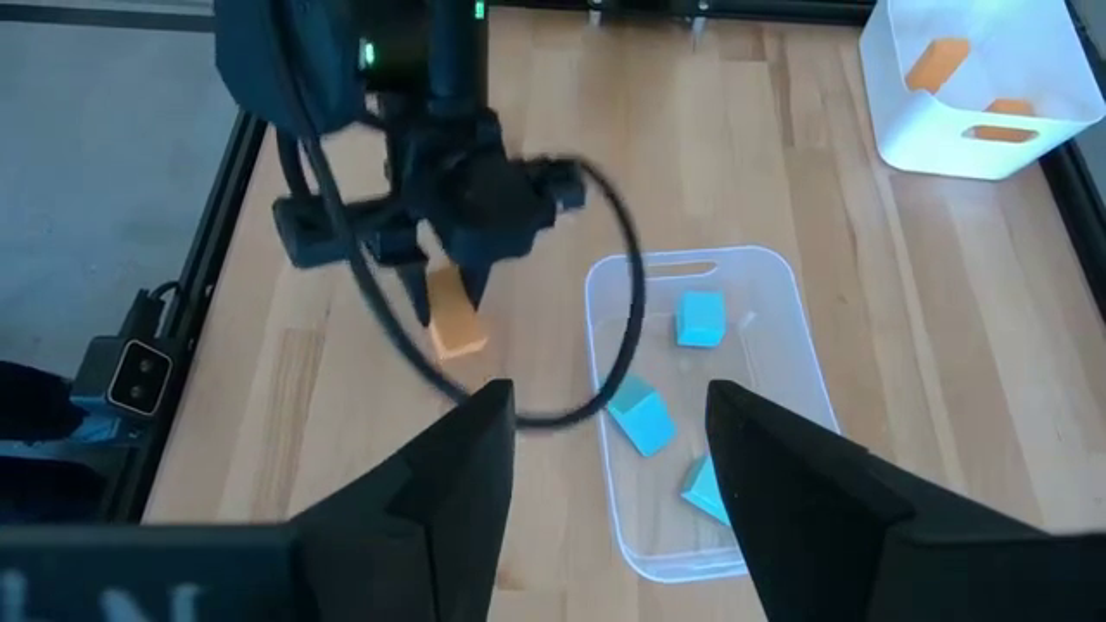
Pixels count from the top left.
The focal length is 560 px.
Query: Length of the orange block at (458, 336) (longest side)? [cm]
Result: 6.0 centimeters.
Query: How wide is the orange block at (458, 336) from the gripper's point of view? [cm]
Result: 2.9 centimeters.
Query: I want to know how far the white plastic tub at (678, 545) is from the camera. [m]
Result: 0.374 meters.
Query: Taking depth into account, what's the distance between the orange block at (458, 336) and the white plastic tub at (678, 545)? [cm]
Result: 20.4 centimeters.
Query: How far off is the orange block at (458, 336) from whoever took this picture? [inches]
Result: 14.9 inches.
